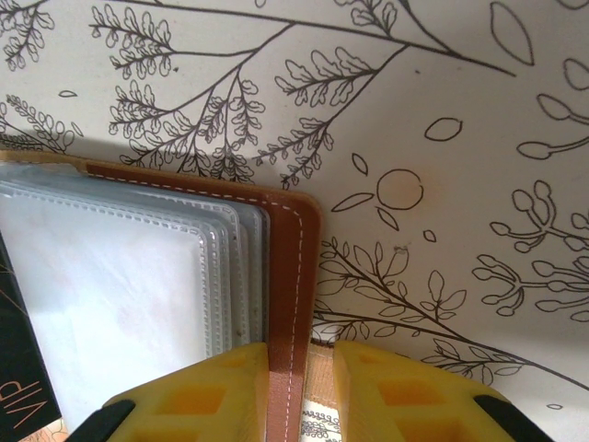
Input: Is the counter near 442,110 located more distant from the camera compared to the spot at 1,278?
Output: no
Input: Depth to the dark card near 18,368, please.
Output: 0.108 m
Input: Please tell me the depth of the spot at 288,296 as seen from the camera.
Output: 0.084 m
